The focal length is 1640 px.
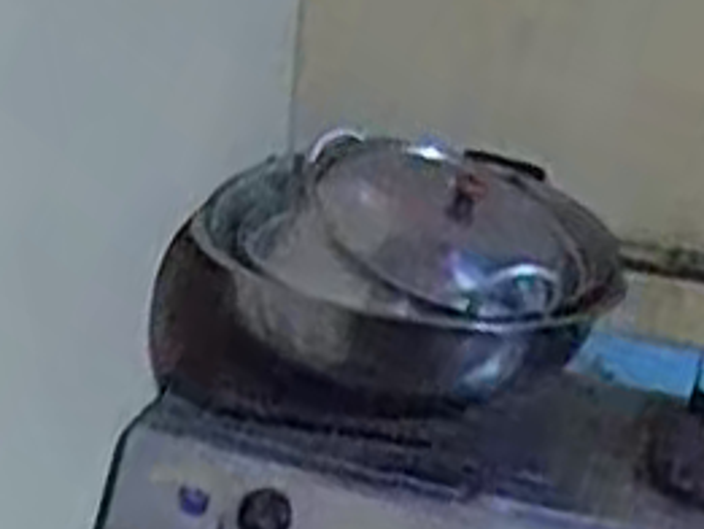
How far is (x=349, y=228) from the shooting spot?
1499 mm

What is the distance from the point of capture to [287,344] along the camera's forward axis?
4.794 feet

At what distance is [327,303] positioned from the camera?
4.696ft

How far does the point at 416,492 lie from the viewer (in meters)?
1.461

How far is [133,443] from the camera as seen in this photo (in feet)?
4.862

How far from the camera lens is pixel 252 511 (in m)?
1.446

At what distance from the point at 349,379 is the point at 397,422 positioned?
59 mm

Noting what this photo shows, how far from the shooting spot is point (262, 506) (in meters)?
1.447

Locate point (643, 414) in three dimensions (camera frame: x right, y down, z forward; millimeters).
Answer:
(284, 146, 1591)

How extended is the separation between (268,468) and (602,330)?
46.0cm

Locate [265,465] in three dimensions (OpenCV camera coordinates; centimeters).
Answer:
(-7.6, 17.8, 144.8)

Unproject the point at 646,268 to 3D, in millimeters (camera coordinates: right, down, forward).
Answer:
(314, 4, 1747)

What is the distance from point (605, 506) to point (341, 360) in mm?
267

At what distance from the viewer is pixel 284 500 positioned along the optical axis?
57.02 inches

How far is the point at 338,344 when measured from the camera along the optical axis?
1.444 meters

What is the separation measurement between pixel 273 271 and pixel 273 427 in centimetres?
14.0

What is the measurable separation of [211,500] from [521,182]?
50.6cm

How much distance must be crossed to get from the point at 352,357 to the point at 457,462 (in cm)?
13.4
